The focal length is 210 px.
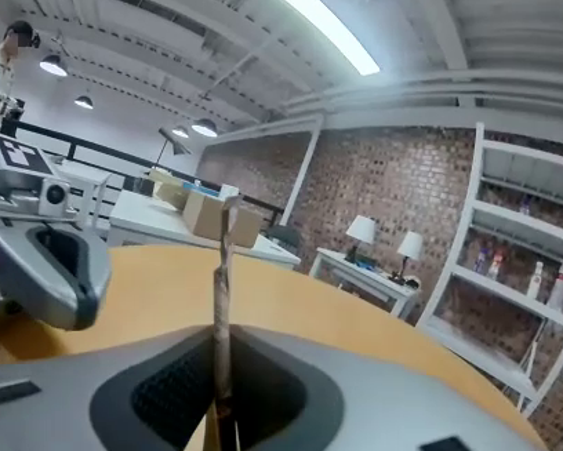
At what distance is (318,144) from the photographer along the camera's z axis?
3088 millimetres

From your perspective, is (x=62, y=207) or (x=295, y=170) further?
(x=295, y=170)

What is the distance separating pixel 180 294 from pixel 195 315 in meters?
0.053

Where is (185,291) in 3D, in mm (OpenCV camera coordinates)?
(-156, 114, 314)

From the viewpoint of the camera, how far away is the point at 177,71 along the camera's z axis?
9.484ft

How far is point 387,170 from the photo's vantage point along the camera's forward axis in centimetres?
225.2

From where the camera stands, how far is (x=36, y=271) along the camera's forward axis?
5.9 centimetres

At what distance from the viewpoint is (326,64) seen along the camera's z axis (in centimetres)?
228.6

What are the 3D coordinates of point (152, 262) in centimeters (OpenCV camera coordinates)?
(-24.7, 7.6, 34.9)

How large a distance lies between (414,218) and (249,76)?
123.34 inches

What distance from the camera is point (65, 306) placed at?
6.2 cm

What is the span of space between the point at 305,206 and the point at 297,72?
1.811 m

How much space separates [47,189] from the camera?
0.327ft

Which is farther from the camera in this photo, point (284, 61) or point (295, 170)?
point (295, 170)

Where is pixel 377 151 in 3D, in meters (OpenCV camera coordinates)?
(1.147, -0.846, 2.369)

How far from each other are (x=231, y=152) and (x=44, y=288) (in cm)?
552.5

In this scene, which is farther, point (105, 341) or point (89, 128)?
point (89, 128)

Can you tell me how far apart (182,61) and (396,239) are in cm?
422.1

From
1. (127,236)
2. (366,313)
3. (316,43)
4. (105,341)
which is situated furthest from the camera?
(316,43)

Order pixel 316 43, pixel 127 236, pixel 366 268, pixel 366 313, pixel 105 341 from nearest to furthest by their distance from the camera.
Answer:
pixel 105 341
pixel 127 236
pixel 366 313
pixel 366 268
pixel 316 43

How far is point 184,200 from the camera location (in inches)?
31.70

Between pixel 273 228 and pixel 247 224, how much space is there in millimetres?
1821

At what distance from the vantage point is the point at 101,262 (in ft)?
0.337
